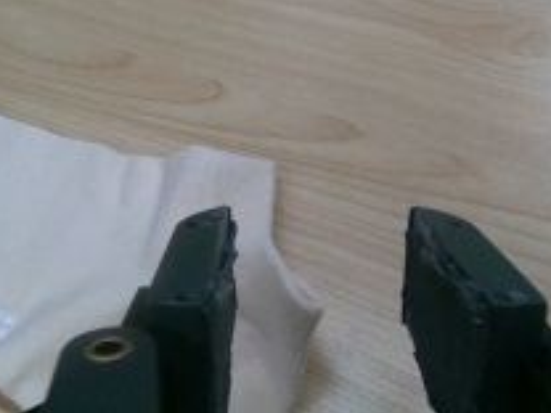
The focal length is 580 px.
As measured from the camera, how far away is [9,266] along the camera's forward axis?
0.561ft

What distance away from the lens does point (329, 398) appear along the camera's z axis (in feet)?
0.450

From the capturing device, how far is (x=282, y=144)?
18.3cm

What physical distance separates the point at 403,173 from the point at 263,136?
0.046m

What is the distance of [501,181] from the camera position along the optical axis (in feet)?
0.542

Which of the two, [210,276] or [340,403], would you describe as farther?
[340,403]

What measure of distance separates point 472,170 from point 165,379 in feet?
0.411

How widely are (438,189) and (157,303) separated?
0.378ft

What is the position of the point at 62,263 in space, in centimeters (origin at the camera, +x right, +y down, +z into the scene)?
(-6.3, 1.7, 16.9)

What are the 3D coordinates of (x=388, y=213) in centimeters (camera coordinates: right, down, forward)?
(3.2, 0.2, 16.4)

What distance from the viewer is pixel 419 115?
18.3cm

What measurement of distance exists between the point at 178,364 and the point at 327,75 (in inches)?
5.72

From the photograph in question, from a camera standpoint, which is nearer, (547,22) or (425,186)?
(425,186)

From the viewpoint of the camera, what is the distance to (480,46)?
0.645 ft

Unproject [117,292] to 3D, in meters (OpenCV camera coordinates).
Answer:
(-0.044, 0.024, 0.161)

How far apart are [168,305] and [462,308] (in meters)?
0.038

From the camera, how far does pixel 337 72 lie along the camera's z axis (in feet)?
0.650

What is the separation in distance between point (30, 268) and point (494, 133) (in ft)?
0.474

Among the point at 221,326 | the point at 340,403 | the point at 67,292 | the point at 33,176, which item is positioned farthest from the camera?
the point at 33,176

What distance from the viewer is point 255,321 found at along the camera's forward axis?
143 mm

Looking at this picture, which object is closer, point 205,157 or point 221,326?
point 221,326

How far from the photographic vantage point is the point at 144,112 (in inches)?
7.85

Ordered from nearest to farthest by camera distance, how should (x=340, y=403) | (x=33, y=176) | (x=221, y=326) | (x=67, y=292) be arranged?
(x=221, y=326), (x=340, y=403), (x=67, y=292), (x=33, y=176)
